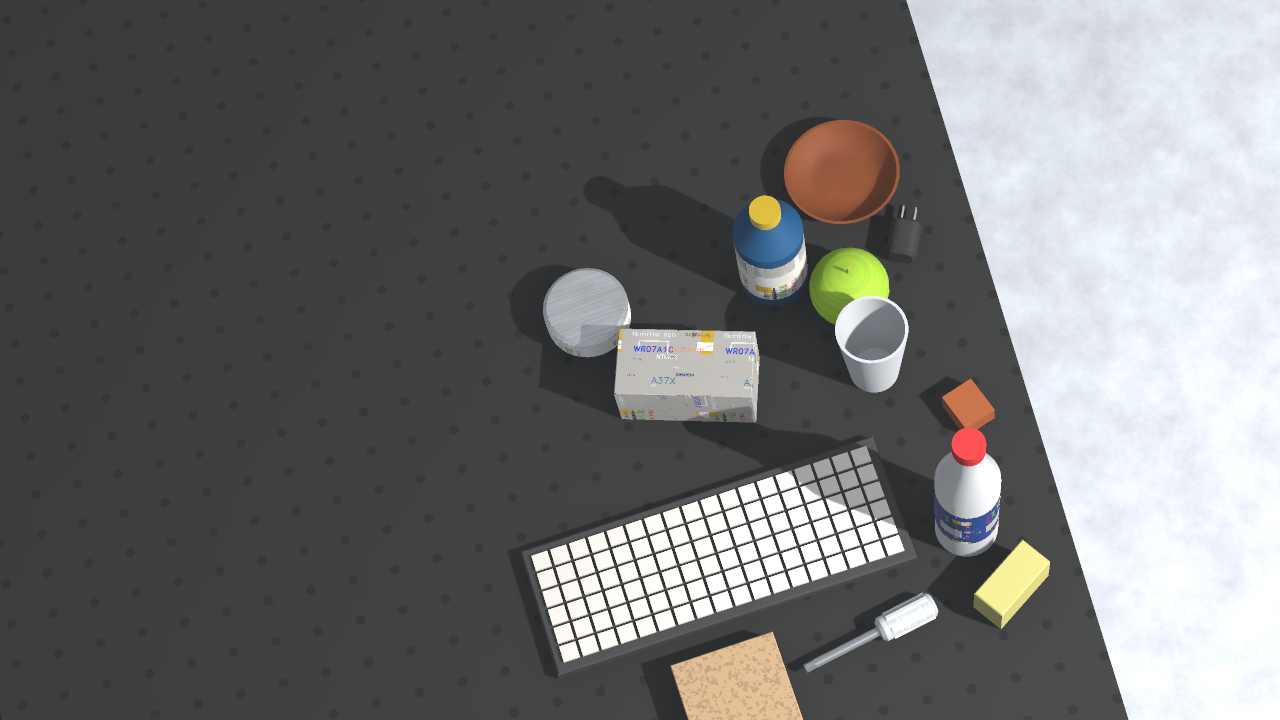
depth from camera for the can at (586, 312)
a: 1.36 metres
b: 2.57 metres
b
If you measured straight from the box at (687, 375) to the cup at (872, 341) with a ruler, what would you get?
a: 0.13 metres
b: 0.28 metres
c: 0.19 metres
c
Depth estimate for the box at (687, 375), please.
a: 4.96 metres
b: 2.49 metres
b
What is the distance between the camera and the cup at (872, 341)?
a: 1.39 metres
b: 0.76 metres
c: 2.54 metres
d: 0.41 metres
c
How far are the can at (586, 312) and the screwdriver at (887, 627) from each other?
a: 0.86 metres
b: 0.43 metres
b
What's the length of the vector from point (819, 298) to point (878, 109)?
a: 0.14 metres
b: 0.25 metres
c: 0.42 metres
b
